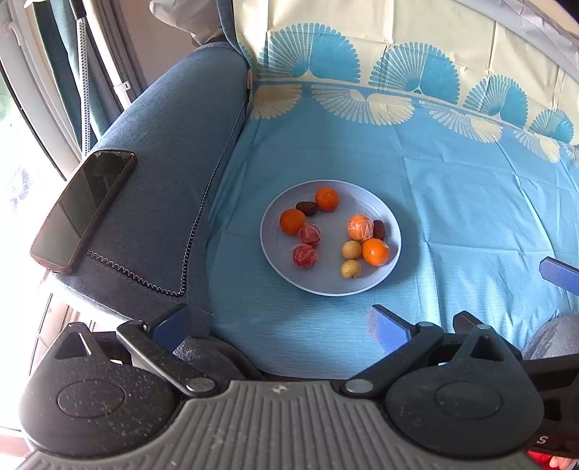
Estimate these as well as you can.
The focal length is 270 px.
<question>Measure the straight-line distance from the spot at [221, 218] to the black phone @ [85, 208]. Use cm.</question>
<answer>~21.9 cm</answer>
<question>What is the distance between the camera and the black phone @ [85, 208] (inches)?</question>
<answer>~9.0 in</answer>
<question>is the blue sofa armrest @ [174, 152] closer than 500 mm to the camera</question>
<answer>Yes</answer>
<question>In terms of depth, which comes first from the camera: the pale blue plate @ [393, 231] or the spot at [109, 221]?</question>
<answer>The spot at [109, 221]</answer>
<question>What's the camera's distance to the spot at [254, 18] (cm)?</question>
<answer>~49.7 cm</answer>
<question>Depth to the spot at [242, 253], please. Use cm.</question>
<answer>~37.7 cm</answer>
